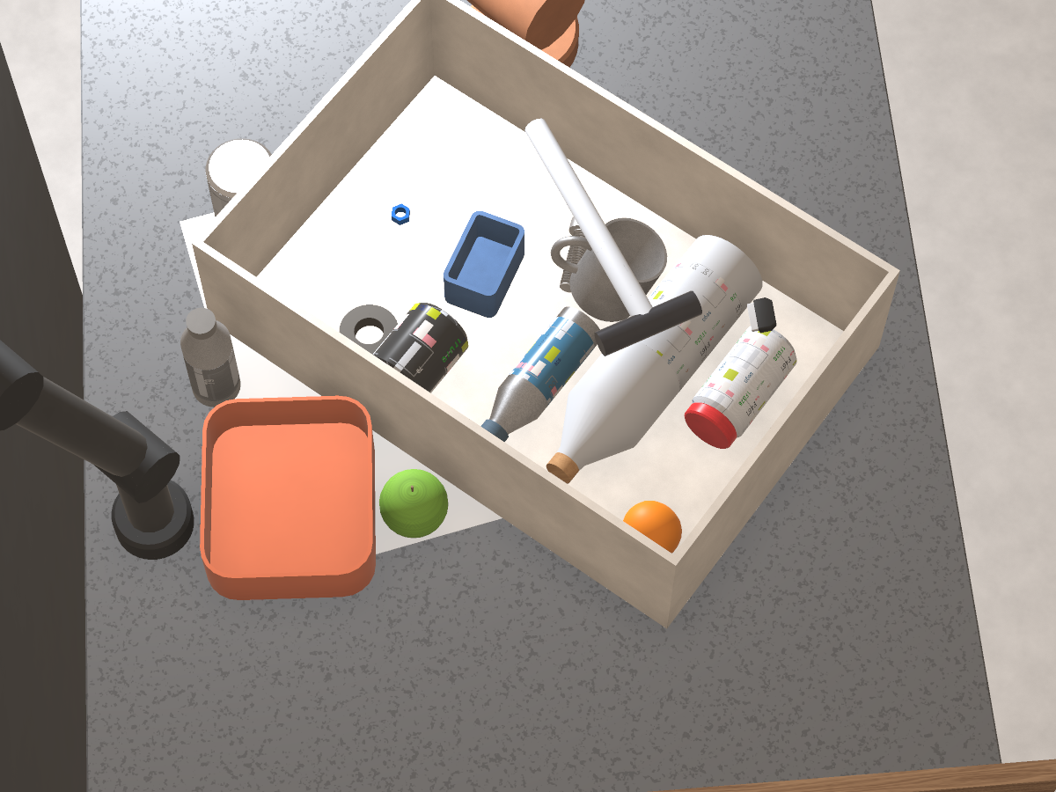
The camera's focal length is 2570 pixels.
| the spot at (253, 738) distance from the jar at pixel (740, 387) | 0.61 m |
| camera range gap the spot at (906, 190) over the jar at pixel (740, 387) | 1.28 m |
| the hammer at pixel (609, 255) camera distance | 2.65 m |
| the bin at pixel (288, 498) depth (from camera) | 2.67 m |
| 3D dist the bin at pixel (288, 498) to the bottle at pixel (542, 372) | 0.30 m |
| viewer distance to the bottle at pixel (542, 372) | 2.68 m |
